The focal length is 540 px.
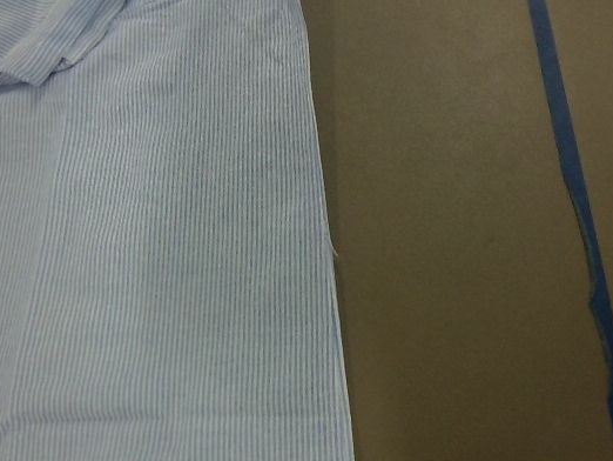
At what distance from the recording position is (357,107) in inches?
11.66

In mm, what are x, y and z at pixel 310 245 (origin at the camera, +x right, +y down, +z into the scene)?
(2, 7, 271)

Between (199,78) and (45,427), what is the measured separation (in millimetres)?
200

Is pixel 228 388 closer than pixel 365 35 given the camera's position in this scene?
Yes

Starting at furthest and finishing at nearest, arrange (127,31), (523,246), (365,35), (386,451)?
(127,31) > (365,35) > (523,246) > (386,451)

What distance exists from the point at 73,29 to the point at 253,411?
255 millimetres

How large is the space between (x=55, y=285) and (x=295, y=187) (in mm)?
135

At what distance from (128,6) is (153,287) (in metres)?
0.19

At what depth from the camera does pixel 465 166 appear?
0.27m

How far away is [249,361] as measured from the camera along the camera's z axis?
0.26 meters

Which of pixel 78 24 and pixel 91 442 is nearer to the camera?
pixel 91 442

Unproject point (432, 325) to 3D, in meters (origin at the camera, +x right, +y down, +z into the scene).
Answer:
(0.058, 0.044, 0.248)

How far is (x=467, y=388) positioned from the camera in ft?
0.77

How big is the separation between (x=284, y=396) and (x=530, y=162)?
0.540 ft

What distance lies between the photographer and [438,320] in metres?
0.25

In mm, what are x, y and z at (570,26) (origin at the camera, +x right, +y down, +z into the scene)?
(145, -112, 290)

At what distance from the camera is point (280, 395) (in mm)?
248

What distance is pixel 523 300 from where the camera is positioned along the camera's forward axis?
0.24 metres

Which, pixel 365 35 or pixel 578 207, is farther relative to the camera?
pixel 365 35

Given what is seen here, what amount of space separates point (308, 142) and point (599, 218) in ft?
0.49

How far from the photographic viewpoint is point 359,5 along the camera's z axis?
1.051 feet

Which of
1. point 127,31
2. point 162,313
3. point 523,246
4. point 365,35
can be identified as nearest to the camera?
point 523,246

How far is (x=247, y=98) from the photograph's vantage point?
310 mm
